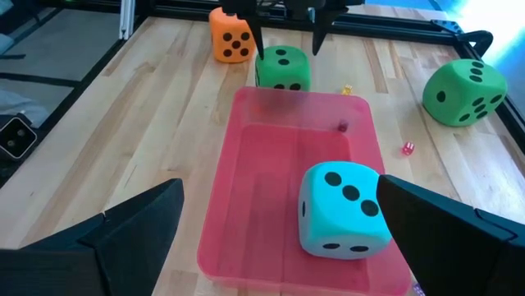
(1) The orange die @ 232,38: lateral and vertical shift needed to align the TCP (cm)?
Solution: left by 6.4 cm / up by 7.0 cm
(2) I need the distance from the fingertips to the bright green die @ 465,89. Give it in cm.
Solution: 41.8 cm
(3) How far would my fingertips travel in a straight line to get to the tiny red die @ 407,149 (cm)?
Solution: 35.3 cm
(4) Aligning with the teal die @ 343,229. Lateral correction? Vertical correction (cm)?
Solution: right by 6.2 cm / down by 9.6 cm
